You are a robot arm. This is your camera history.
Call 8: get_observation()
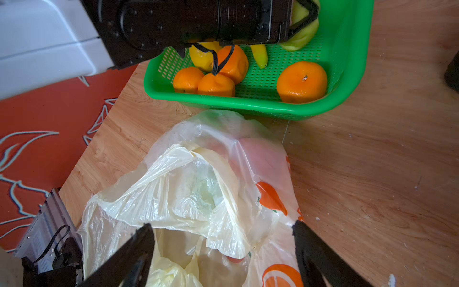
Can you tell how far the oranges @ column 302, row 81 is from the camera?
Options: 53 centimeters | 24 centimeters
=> 24 centimeters
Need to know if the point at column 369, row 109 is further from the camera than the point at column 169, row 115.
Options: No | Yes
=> No
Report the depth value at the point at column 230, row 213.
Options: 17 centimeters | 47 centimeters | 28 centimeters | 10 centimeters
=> 17 centimeters
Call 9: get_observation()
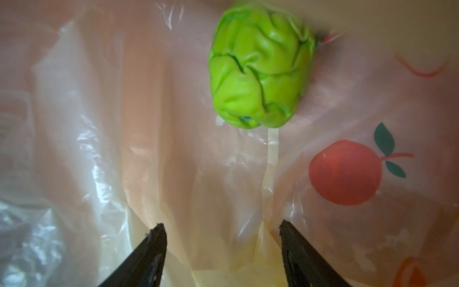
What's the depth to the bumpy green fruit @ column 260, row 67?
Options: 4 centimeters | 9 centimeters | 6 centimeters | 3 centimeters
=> 9 centimeters
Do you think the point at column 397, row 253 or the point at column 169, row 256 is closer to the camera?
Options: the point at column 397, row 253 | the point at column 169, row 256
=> the point at column 397, row 253
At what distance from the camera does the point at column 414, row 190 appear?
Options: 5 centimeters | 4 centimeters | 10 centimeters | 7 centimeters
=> 10 centimeters
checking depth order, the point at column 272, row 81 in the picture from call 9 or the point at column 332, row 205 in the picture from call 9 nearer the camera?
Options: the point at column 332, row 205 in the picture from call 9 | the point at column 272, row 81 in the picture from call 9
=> the point at column 272, row 81 in the picture from call 9
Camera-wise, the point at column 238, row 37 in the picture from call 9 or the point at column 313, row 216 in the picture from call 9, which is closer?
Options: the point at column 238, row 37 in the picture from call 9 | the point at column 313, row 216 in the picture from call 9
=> the point at column 238, row 37 in the picture from call 9
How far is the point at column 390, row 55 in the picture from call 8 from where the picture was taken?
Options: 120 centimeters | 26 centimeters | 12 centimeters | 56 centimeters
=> 26 centimeters
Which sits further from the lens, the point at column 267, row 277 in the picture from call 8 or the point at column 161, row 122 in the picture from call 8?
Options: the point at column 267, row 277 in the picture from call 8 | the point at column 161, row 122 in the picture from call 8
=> the point at column 161, row 122 in the picture from call 8
